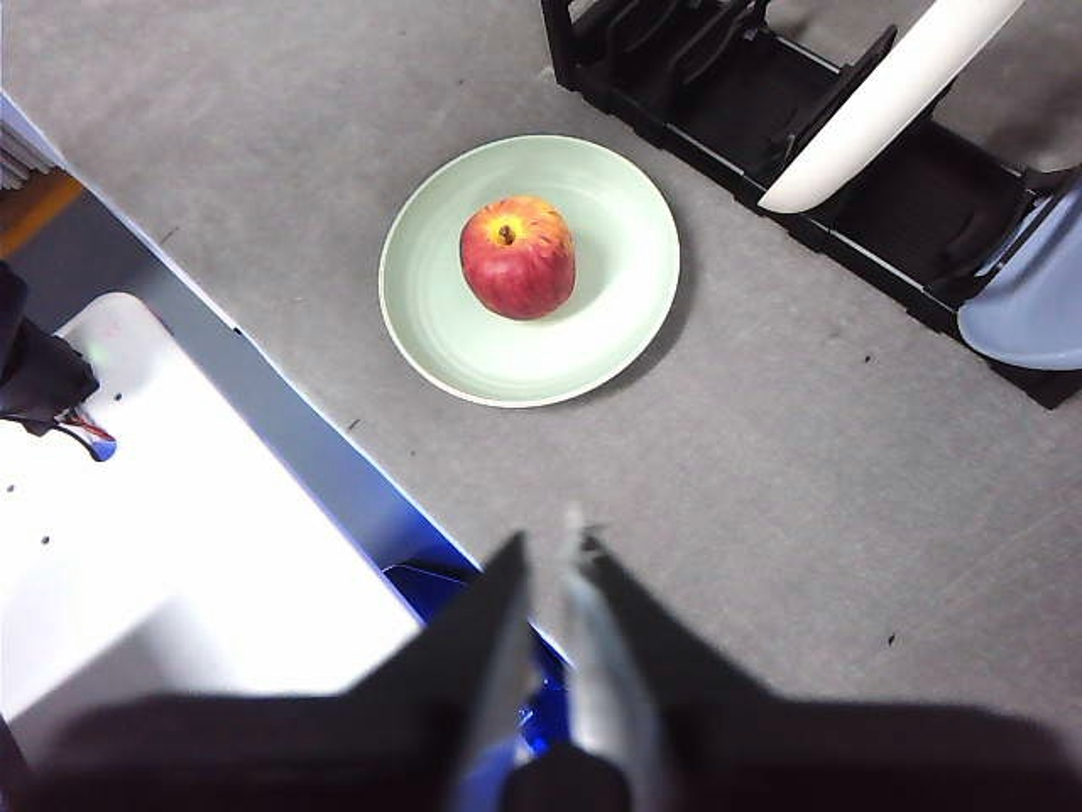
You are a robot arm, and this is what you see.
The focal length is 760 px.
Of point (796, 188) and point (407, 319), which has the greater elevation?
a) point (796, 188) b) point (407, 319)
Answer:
a
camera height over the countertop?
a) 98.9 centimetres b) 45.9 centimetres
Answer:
b
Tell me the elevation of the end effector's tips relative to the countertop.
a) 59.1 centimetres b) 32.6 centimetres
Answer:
b
